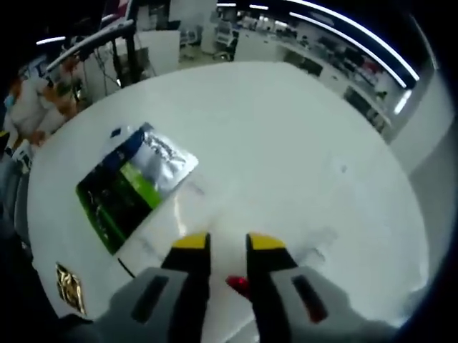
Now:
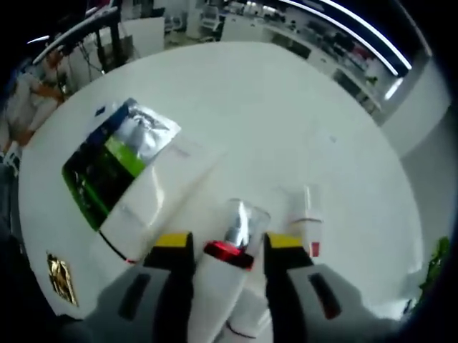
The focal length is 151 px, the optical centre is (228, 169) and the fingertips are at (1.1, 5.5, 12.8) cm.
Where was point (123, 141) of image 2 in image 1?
[140, 170]
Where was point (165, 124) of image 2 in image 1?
[183, 156]
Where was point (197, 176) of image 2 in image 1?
[214, 214]
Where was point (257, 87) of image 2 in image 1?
[271, 115]
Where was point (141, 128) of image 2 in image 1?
[158, 158]
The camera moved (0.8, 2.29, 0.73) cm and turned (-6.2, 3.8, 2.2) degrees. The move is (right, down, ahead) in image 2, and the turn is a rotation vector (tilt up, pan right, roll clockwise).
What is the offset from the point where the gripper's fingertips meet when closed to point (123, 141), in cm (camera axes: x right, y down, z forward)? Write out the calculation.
Match in image 1: (140, 170)
Lens distortion: too large to triangulate
Depth by eye: about 15.0 cm
Right of the camera: about -12.9 cm
Down from the camera: about -3.4 cm
From the fingertips = (right, down, depth) - fingertips = (-12.9, -3.4, 15.0) - (1.1, 5.5, 12.8) = (-14.0, -8.9, 2.2) cm
Between the fingers? no
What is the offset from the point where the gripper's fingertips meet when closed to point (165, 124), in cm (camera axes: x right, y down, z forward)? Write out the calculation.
Match in image 1: (183, 156)
Lens distortion: too large to triangulate
Depth by eye: about 17.5 cm
Right of the camera: about -8.1 cm
Down from the camera: about -5.7 cm
From the fingertips = (right, down, depth) - fingertips = (-8.1, -5.7, 17.5) - (1.1, 5.5, 12.8) = (-9.2, -11.2, 4.7) cm
Between the fingers? no
